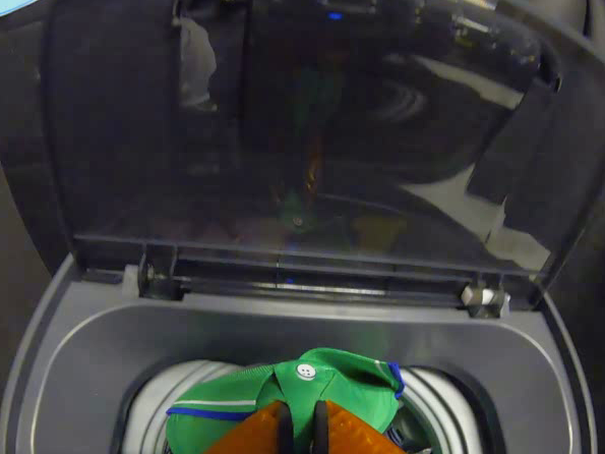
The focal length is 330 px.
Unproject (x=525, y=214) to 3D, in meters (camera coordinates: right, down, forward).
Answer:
(0.158, -0.016, 0.200)

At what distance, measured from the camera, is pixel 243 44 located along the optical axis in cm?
13.9

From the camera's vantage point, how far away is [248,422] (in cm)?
10.7

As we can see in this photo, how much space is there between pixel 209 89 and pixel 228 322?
155mm

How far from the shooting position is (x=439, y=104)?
0.158m

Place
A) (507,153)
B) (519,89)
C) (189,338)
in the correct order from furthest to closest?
(189,338) > (507,153) > (519,89)

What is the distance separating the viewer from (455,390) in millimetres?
224

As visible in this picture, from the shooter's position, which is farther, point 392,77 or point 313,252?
point 313,252

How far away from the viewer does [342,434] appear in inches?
3.83

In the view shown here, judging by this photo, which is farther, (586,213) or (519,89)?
(586,213)

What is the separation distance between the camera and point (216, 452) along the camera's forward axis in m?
0.083

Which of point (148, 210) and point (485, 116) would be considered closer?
point (485, 116)

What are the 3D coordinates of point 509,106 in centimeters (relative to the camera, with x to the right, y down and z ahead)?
(11.9, -8.6, 15.6)

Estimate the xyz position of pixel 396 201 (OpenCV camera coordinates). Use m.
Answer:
(0.055, -0.019, 0.193)

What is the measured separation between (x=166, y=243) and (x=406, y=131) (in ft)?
0.527

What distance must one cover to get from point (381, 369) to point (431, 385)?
0.113 meters

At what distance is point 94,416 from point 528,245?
0.338 m

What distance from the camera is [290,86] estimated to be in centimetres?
15.3

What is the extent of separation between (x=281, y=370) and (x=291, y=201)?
0.345 feet

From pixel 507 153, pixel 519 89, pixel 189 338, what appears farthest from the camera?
pixel 189 338

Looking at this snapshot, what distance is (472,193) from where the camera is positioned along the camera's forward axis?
19.1 centimetres

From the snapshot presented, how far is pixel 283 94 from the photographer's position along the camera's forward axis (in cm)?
15.5

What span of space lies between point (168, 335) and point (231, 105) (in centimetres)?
16.7
